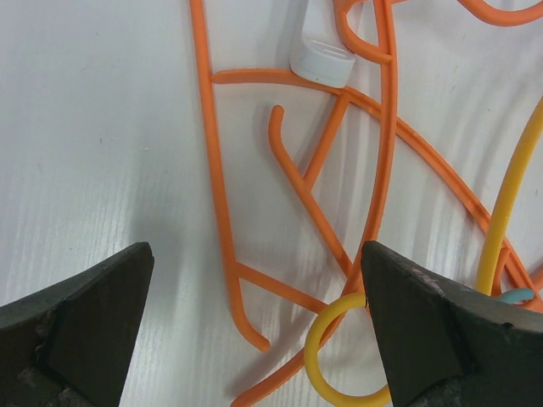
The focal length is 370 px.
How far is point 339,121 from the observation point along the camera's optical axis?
7.86 inches

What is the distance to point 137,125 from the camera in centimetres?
18.5

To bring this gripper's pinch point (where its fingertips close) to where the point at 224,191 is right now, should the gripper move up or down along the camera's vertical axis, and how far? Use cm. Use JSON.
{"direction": "up", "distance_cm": 2.5}

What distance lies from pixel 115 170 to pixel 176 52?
0.068 m

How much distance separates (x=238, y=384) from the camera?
191 millimetres

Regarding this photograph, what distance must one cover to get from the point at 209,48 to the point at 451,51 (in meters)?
0.141

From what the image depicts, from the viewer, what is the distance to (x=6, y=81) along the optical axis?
175 millimetres

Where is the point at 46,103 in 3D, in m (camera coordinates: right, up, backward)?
(-0.112, 0.050, -0.178)

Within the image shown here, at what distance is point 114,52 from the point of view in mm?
184

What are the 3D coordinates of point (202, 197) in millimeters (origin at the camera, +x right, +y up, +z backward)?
(-36, 3, -190)

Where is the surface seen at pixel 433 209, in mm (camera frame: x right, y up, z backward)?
(93, -4, -213)

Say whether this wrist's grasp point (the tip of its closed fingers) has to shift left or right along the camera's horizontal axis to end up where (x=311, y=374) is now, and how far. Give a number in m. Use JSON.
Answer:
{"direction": "right", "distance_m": 0.026}

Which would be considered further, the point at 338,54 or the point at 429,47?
the point at 429,47

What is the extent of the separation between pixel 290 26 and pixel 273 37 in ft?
0.038

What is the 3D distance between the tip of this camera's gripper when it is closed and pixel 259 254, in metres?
0.046

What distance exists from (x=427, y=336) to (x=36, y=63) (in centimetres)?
20.5

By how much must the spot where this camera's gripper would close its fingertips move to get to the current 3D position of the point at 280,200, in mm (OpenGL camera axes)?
(11, 21, -48)

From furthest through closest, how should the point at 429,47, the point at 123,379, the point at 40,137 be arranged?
1. the point at 429,47
2. the point at 40,137
3. the point at 123,379

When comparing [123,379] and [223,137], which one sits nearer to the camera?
[123,379]

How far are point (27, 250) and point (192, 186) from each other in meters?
0.086

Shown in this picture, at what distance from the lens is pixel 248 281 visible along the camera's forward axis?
0.189m

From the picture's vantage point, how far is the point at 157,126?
187 mm

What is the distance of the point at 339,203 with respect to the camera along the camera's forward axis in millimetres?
203

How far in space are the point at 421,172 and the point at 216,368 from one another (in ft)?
0.512

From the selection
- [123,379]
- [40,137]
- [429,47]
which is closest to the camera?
[123,379]

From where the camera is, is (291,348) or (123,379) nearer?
(123,379)

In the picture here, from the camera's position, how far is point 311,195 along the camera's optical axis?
0.194 meters
